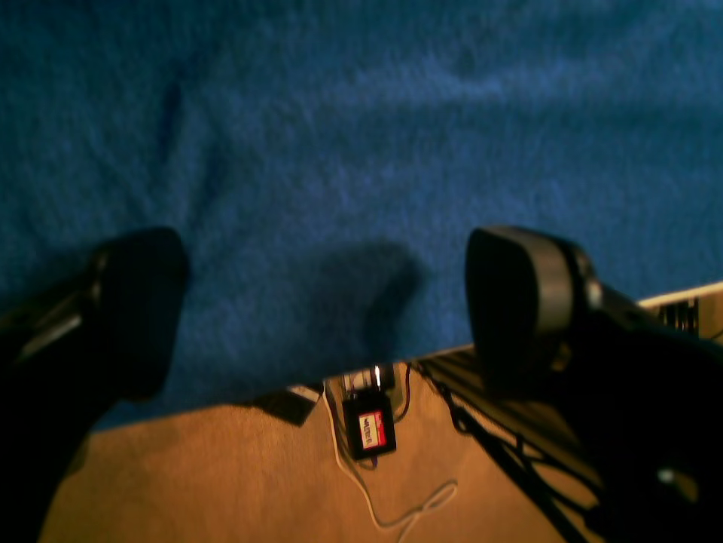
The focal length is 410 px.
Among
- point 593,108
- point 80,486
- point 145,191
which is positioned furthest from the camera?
point 80,486

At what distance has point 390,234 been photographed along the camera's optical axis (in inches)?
5.13

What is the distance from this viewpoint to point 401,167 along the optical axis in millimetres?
131

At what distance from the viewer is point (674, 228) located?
0.491 feet

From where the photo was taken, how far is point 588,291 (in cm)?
7.2

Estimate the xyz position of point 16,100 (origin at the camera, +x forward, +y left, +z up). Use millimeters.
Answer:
(96, 86, 43)

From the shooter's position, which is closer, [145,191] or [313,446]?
[145,191]

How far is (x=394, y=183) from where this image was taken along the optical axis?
13.0 centimetres

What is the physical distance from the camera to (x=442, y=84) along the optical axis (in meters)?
0.133

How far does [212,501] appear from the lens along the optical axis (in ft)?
2.835

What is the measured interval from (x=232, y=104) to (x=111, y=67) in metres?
0.031

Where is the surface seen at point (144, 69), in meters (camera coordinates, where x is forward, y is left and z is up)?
(0.102, 0.056, 0.052)

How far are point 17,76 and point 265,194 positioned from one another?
2.64 inches

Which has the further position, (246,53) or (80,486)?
(80,486)

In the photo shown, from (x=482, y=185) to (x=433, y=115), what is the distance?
29mm

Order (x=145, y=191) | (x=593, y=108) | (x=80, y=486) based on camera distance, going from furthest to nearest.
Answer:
(x=80, y=486) → (x=593, y=108) → (x=145, y=191)

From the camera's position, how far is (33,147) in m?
0.097

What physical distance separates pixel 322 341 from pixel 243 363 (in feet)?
0.079

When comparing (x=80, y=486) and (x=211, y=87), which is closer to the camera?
(x=211, y=87)

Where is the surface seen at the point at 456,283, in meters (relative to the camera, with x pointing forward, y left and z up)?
(0.137, -0.031, -0.004)

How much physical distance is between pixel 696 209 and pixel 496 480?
3.688 feet

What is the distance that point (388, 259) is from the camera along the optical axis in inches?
5.12

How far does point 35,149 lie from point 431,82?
0.372 feet
